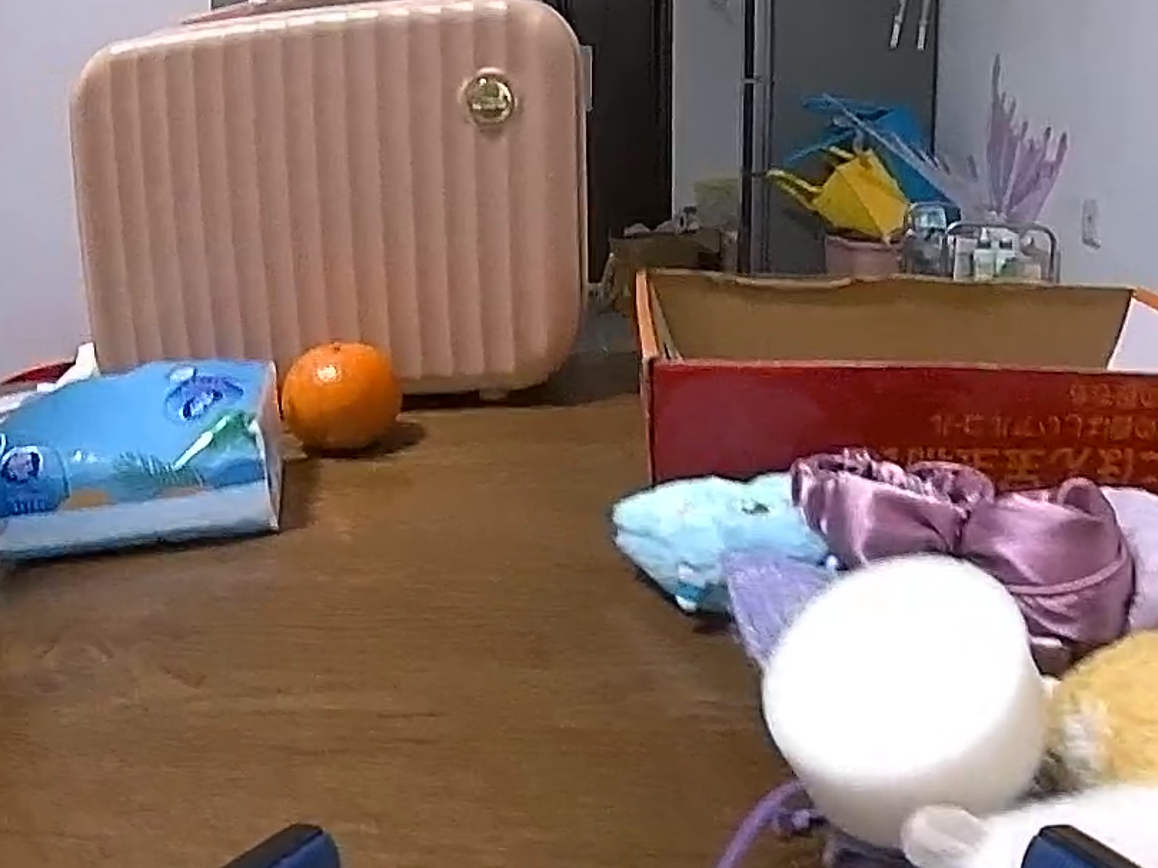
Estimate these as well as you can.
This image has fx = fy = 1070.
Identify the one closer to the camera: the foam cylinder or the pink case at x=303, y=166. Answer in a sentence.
The nearer one is the foam cylinder.
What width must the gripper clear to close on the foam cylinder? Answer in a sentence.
It measures about 5.6 cm.
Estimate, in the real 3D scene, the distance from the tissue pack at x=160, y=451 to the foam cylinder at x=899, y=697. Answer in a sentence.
It comes to 33.5 cm.
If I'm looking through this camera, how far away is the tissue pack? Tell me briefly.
Estimated at 40.8 cm.
